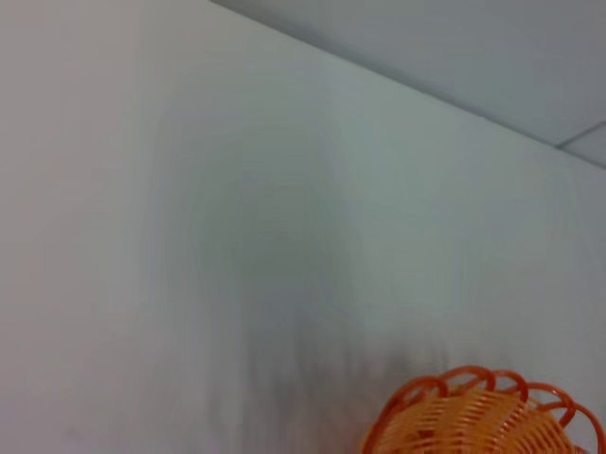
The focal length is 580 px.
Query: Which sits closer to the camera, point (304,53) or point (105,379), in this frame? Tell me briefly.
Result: point (105,379)
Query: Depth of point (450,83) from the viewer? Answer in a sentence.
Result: It's about 41.9 cm away.
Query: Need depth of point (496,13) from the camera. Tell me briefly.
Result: Approximately 36.0 cm.
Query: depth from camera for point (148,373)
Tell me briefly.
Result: Somewhere near 22.1 cm.
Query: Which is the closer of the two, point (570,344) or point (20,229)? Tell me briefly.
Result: point (20,229)
